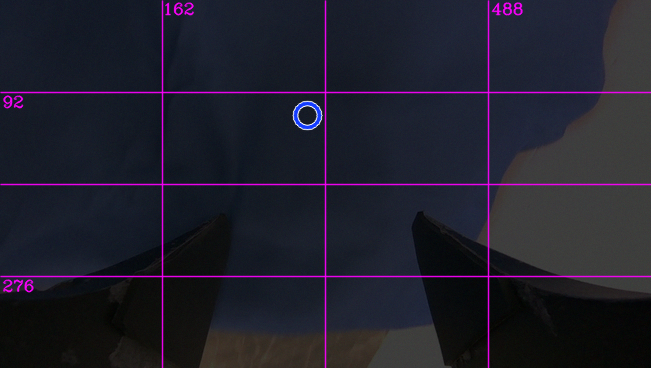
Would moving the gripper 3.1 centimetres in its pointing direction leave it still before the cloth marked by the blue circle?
Yes.
